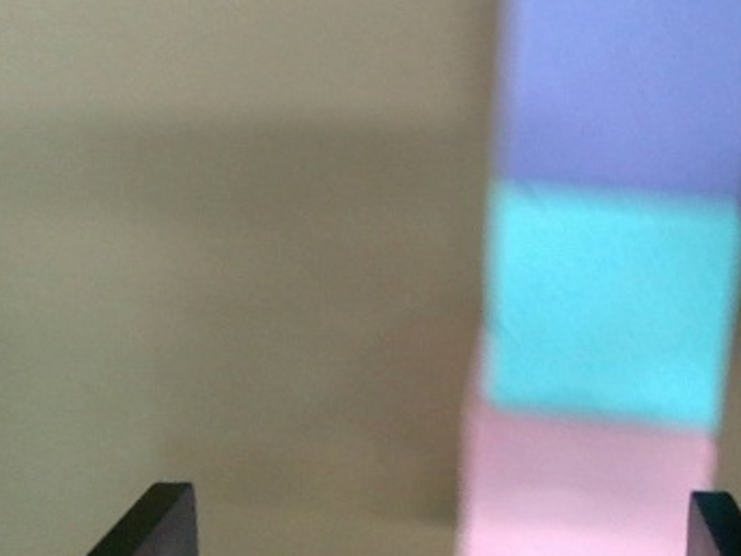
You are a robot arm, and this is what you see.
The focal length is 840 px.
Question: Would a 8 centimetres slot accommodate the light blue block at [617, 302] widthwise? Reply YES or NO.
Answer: YES

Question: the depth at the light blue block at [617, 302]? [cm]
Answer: It's 20.6 centimetres away.

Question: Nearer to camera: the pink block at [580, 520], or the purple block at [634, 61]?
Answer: That's the purple block.

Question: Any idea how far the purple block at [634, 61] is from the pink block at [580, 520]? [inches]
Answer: 4.8 inches

